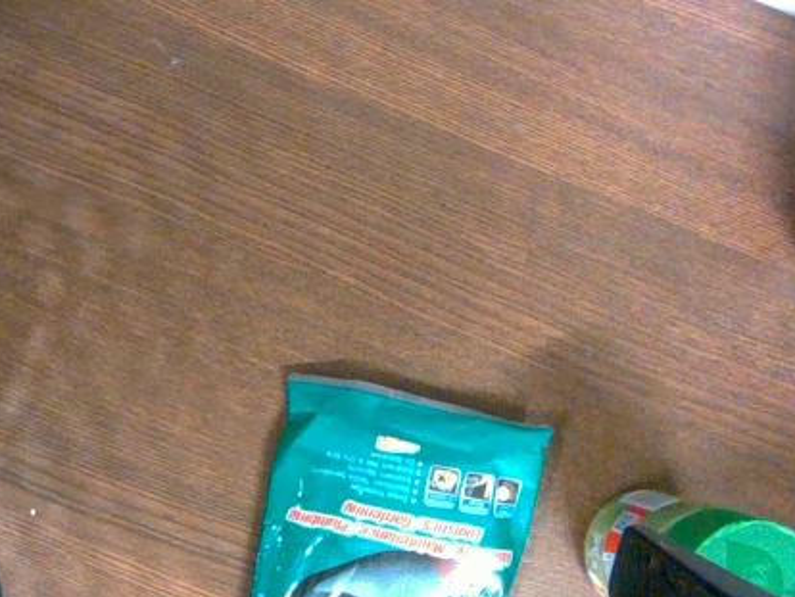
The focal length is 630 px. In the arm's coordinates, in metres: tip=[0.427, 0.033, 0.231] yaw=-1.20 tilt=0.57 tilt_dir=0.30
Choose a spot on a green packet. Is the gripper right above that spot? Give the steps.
Green packet: pixel (408, 473)
Where the gripper would land: (285, 460)
Offset right in the image ≈ 0.062 m
Offset up in the image ≈ -0.005 m
Image right, in the arm's axes = (cos(yaw), sin(yaw)) = (cos(-1.20), sin(-1.20)) = (0.362, -0.932)
Image up, in the arm's axes = (-sin(yaw), cos(yaw)) = (0.932, 0.362)
Move = offset right · image right + offset up · image up = 0.062 · (0.362, -0.932) + (-0.005) · (0.932, 0.362) = (0.018, -0.060) m
Goal = tip + move = (0.427, 0.033) + (0.018, -0.060) = (0.445, -0.027) m
Length of the move = √(0.018² + (-0.060)²) = 0.063 m
Lined up (within 0.02 m)? 0.063 ≥ 0.02, so no
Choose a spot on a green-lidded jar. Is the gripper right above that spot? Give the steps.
Green-lidded jar: pixel (740, 540)
Where the gripper would land: (285, 460)
Offset right in the image ≈ 0.189 m
Offset up in the image ≈ -0.027 m
Image right, in the arm's axes = (cos(yaw), sin(yaw)) = (cos(-1.20), sin(-1.20)) = (0.362, -0.932)
Image up, in the arm's axes = (-sin(yaw), cos(yaw)) = (0.932, 0.362)
Move = offset right · image right + offset up · image up = 0.189 · (0.362, -0.932) + (-0.027) · (0.932, 0.362) = (0.043, -0.186) m
Goal = tip + move = (0.427, 0.033) + (0.043, -0.186) = (0.470, -0.153) m
Length of the move = √(0.043² + (-0.186)²) = 0.191 m
Lined up (within 0.02 m)? 0.191 ≥ 0.02, so no
